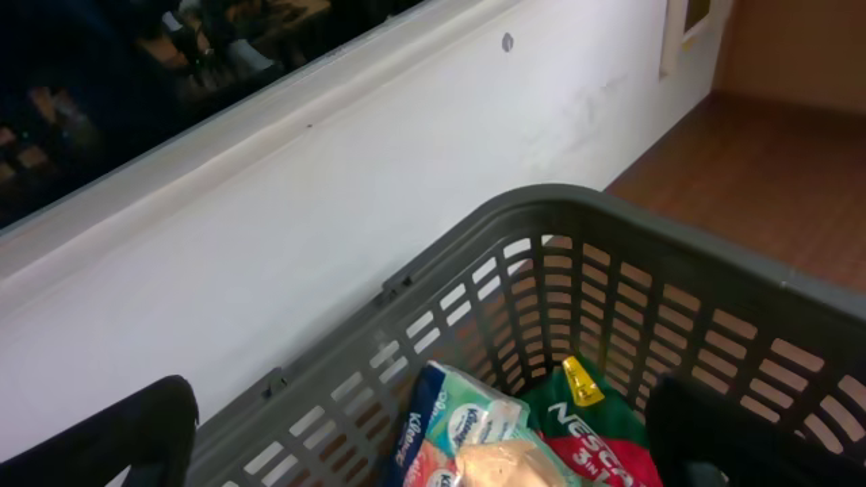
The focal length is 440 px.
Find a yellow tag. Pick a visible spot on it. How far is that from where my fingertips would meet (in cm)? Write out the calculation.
Where the fingertips would meet: at (429, 399), depth ≈ 9.5 cm
Yellow tag: at (587, 394), depth ≈ 44.5 cm
Ahead = object depth − fingertip depth = 44.5 − 9.5 = 35.0 cm
Right of the fingertips ≈ 15.7 cm
Down from the fingertips ≈ 11.9 cm
Straight-line distance = √(ahead² + right² + down²) = √(35.0² + 15.7² + 11.9²) = 40.2 cm
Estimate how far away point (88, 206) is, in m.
0.31
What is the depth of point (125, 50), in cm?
31.3
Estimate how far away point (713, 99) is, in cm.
86.7
